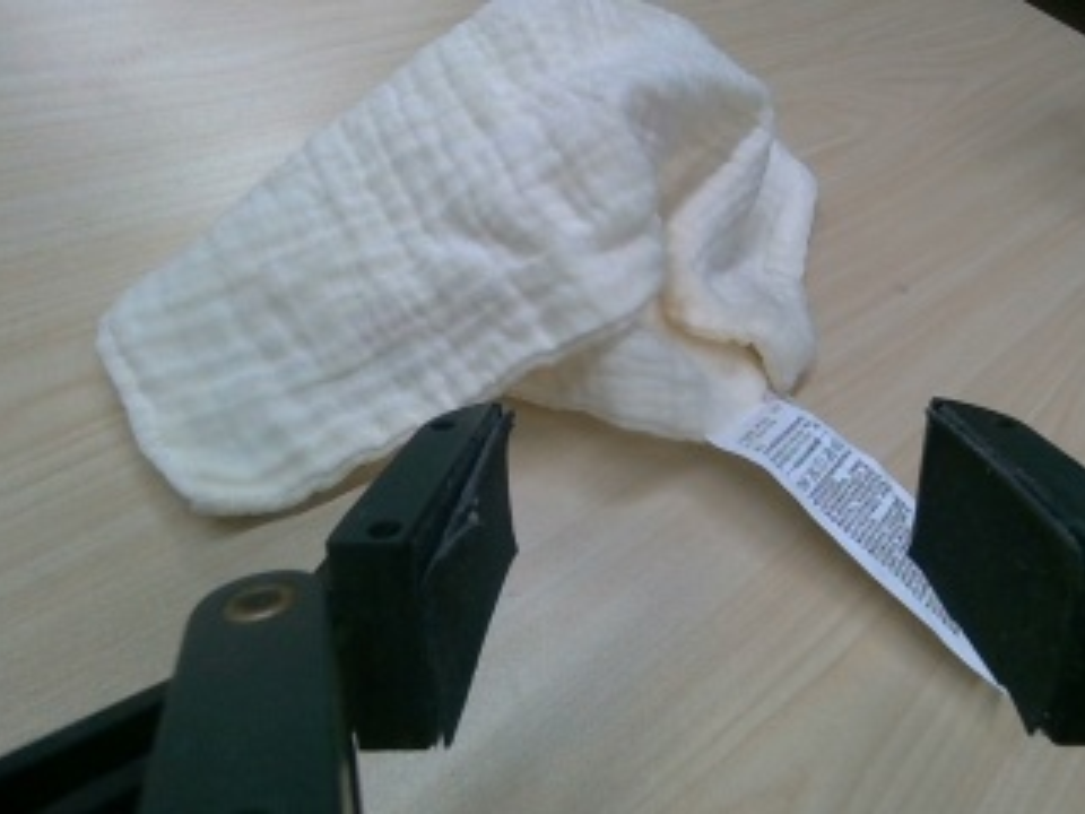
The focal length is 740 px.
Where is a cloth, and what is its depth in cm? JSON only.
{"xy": [527, 235], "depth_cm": 17.9}
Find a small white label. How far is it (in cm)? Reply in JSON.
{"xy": [852, 496], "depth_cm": 19.9}
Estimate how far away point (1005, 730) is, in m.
0.176
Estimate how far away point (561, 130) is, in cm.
18.2
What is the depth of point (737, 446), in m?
0.200
